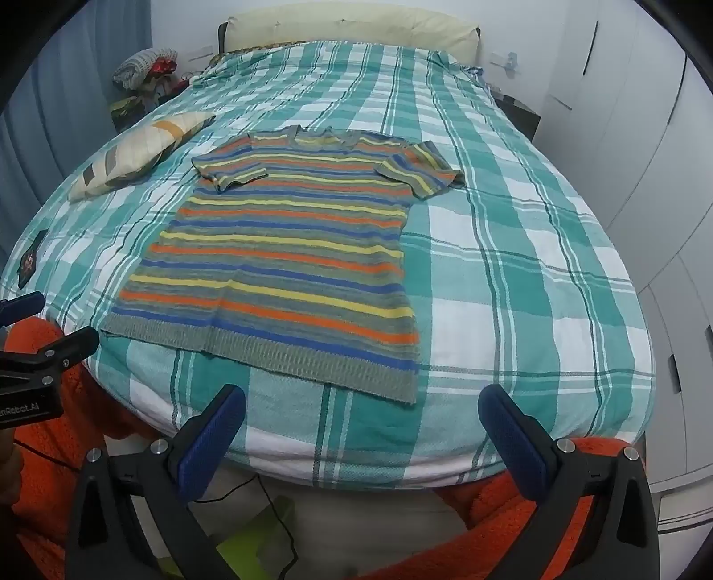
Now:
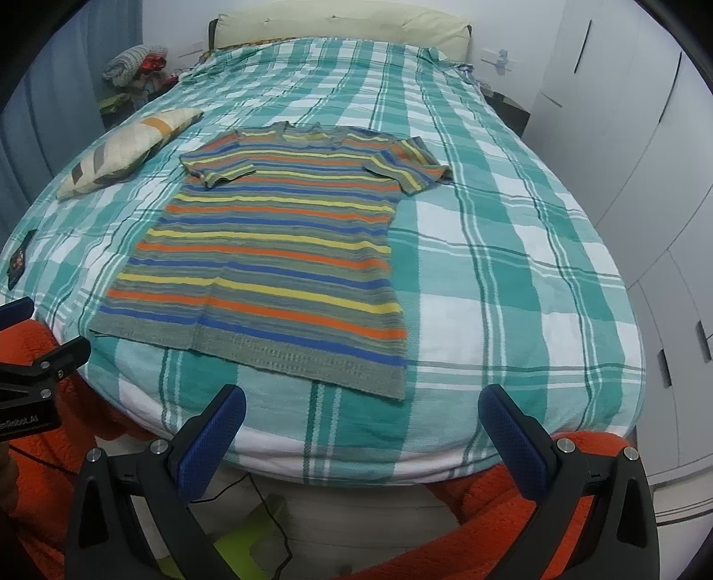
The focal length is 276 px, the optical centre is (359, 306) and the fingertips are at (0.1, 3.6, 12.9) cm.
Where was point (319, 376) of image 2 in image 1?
[331, 380]
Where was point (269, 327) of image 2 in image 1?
[281, 330]
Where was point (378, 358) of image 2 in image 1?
[390, 362]
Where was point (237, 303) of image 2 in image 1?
[250, 306]
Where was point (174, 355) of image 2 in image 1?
[186, 357]
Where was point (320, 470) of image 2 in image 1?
[329, 473]
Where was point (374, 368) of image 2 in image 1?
[386, 373]
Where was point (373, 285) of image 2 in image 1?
[386, 289]
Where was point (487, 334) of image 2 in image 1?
[499, 339]
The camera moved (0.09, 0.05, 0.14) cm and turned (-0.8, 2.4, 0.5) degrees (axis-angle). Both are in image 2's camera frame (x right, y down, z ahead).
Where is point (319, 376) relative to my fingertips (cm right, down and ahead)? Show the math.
Same point in image 1: (331, 380)
Lens distortion: small
Without the rotation = (331, 380) rotated by (0.8, -2.4, -0.5) degrees = (320, 377)
Shift in x = 320 - 319 = 1 px, too small to triangulate
Depth by eye ≈ 24.8 cm
Right of the camera ≈ -3.7 cm
Down from the camera ≈ 6.5 cm
Offset = (right, down, depth) - fingertips = (-3.7, 6.5, 24.8) - (0.1, 3.6, 12.9) = (-3.8, 2.9, 11.9) cm
Would the fingertips close on that exact spot? no
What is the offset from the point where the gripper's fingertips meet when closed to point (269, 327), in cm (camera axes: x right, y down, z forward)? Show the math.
Same point in image 1: (281, 330)
Lens distortion: small
Without the rotation = (281, 330) rotated by (0.8, -2.4, -0.5) degrees = (269, 327)
Shift in x = 269 - 269 = 0 px, too small to triangulate
Depth by eye ≈ 26.4 cm
Right of the camera ≈ -9.0 cm
Down from the camera ≈ 2.1 cm
Offset = (right, down, depth) - fingertips = (-9.0, 2.1, 26.4) - (0.1, 3.6, 12.9) = (-9.1, -1.5, 13.5) cm
Would the fingertips close on that exact spot? no
